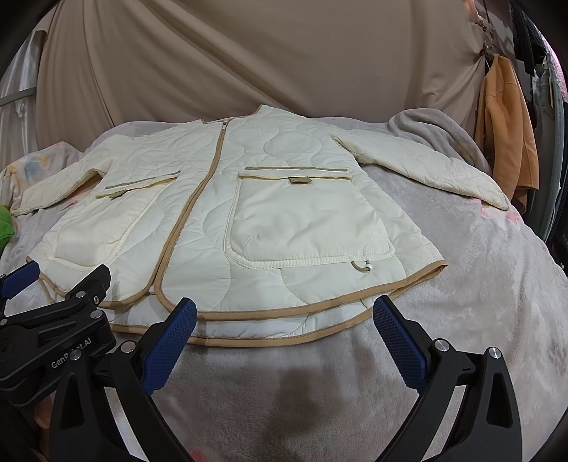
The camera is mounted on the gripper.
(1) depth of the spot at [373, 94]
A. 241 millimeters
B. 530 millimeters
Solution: B. 530 millimeters
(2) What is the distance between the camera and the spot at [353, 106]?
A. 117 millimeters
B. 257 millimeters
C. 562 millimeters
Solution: C. 562 millimeters
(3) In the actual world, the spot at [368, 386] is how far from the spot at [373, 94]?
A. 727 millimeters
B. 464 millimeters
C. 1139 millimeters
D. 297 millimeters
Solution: A. 727 millimeters
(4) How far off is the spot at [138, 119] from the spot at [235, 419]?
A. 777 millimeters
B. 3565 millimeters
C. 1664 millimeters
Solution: A. 777 millimeters
